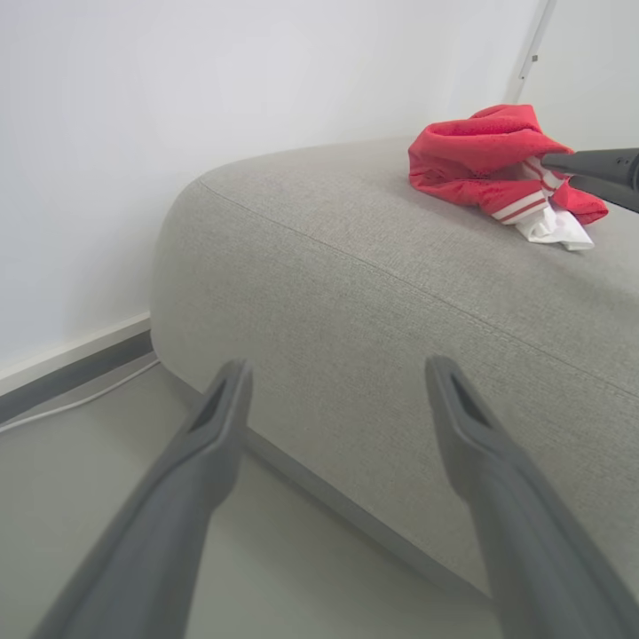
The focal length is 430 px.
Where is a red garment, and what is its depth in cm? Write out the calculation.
Location: (474, 156)
Edges: (508, 105), (508, 223)
Size in the image = 223 - 105 = 118 px
Actual size ≈ 11.3 cm
Depth = focal length × actual size / size in the image = 430 × 11.3 / 118 = 41.2 cm
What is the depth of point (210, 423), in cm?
8.5
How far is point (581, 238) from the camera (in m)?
0.393
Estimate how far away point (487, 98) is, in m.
1.474
